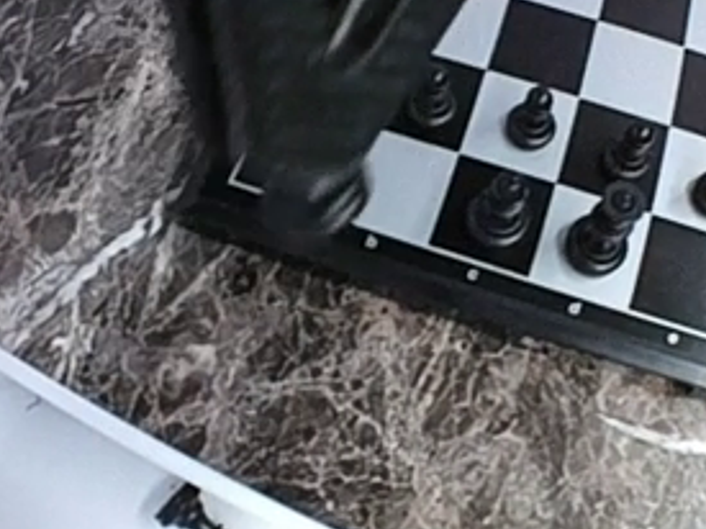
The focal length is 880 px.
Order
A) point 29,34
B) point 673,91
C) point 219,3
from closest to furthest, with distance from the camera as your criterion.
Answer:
1. point 219,3
2. point 673,91
3. point 29,34

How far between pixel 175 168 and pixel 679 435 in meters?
0.184

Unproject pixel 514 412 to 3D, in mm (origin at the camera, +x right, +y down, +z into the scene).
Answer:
(49, 45, 263)

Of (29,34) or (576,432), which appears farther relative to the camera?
(29,34)

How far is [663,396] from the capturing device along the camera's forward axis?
262 mm

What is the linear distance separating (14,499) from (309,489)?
0.296ft

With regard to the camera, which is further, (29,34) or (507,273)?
(29,34)

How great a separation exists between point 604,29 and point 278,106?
21.1 centimetres

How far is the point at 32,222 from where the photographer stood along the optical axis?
285mm

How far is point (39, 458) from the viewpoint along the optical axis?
0.257 metres

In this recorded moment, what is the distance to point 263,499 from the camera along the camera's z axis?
21.6 cm

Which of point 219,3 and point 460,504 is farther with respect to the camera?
point 460,504

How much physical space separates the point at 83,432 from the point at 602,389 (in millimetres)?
158

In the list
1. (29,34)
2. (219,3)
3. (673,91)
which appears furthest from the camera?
(29,34)

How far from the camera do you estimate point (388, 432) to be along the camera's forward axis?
262 millimetres

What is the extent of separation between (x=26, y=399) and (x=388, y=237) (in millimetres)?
123

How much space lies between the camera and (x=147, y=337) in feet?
0.894

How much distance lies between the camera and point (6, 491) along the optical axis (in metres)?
0.254

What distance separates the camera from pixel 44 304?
0.907 ft

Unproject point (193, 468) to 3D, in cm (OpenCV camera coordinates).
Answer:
(-3.9, 5.2, 21.9)

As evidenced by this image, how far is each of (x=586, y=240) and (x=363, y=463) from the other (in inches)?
3.63

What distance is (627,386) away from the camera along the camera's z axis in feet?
0.864

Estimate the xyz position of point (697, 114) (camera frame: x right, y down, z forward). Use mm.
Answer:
(113, -46, 272)
